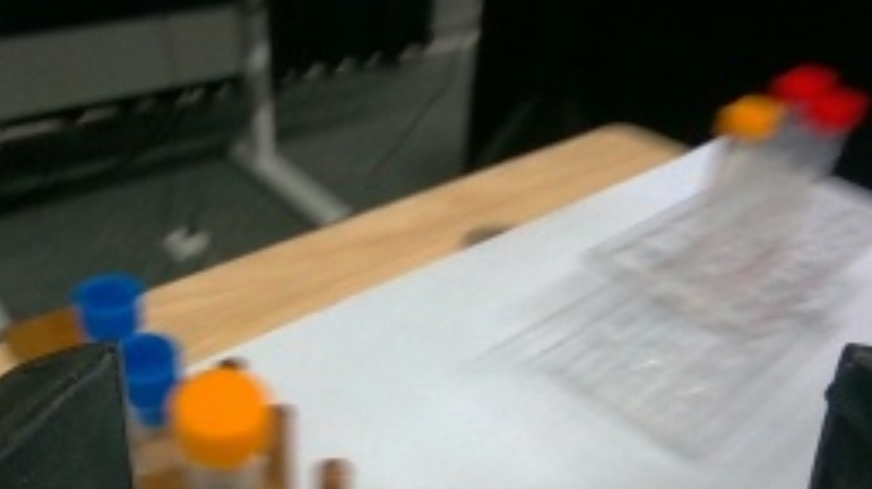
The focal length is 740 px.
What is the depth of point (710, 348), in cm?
38.6
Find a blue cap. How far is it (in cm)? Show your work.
Pixel: (106, 297)
Endpoints: (76, 307), (137, 307)
Apparent size = 137 − 76 = 61 px
True size ≈ 1.5 cm
Distance = focal length × true size / apparent size = 740 × 1.5 / 61 = 18.2 cm
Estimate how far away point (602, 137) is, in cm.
65.7
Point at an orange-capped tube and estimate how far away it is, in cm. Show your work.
Pixel: (222, 415)
Endpoints: (185, 464), (266, 450)
Apparent size = √((266 − 185)² + (464 − 450)²) = 82 px
True size ≈ 1.7 cm
Distance = focal length × true size / apparent size = 740 × 1.7 / 82 = 15.3 cm
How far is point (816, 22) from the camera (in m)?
1.019
